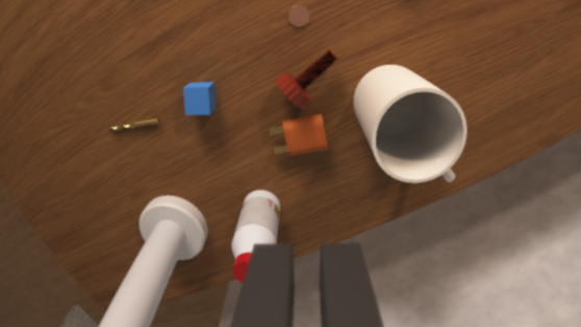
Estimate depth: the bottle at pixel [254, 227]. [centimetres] 34 cm
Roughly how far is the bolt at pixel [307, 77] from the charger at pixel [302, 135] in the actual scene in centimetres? 6 cm
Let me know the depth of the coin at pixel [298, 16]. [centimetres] 32 cm
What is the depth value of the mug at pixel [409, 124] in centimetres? 36 cm
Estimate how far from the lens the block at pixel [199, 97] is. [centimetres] 34 cm
